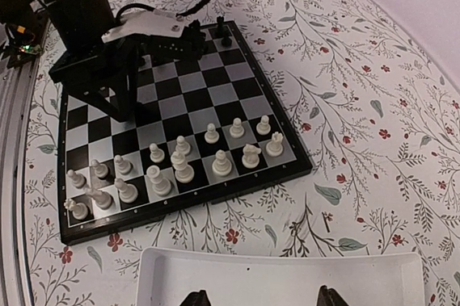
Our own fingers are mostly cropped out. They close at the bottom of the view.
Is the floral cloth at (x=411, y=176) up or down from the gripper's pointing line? Down
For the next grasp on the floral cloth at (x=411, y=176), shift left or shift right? Right
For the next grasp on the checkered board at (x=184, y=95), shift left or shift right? Left
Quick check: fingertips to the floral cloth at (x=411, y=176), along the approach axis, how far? 0.214 m
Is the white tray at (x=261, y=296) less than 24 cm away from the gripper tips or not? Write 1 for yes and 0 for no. 1
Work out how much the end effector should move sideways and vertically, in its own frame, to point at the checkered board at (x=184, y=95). Left by 0.090 m, up by 0.023 m
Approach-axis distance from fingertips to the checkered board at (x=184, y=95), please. 0.265 m
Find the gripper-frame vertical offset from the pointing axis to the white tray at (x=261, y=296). Down by 0.129 m
